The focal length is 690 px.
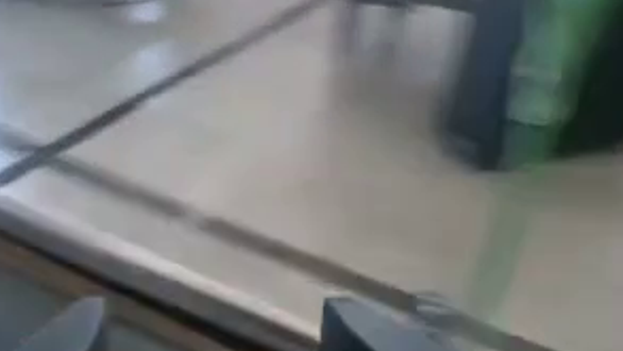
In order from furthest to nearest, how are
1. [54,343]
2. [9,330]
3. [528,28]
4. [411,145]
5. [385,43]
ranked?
[385,43], [411,145], [528,28], [9,330], [54,343]

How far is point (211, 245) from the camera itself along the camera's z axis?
1.77m

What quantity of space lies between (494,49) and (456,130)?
310 millimetres

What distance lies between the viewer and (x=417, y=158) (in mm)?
2265

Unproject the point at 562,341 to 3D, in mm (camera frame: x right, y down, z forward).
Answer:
(543, 371, 1651)

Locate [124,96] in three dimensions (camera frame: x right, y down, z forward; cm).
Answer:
(-66.4, -28.3, 239.9)

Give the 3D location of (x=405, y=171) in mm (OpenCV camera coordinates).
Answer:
(270, -10, 2193)

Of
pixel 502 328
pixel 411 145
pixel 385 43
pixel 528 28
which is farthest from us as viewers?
pixel 385 43

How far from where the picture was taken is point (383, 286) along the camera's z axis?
172.1cm

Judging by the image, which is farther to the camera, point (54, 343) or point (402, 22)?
point (402, 22)

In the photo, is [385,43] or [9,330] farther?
[385,43]

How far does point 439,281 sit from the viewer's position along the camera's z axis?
5.809ft

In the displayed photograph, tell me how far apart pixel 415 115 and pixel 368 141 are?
276mm

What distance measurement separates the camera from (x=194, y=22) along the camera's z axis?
3.07 meters

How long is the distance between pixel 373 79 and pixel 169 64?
2.552ft

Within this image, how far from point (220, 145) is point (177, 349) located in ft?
6.12

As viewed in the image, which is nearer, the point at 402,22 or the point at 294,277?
the point at 294,277

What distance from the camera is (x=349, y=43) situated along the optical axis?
9.852ft

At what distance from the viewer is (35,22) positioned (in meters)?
2.91

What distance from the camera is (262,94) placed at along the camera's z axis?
2529 millimetres

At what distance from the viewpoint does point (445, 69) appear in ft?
9.46

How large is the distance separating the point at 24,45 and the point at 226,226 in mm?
1425

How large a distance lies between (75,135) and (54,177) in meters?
0.27
